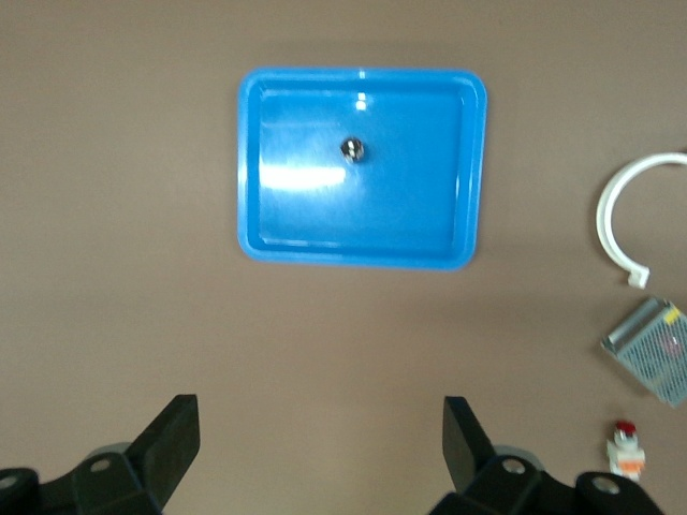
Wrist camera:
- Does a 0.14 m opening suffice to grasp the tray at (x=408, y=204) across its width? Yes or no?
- No.
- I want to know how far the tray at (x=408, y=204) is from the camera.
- 23 in.
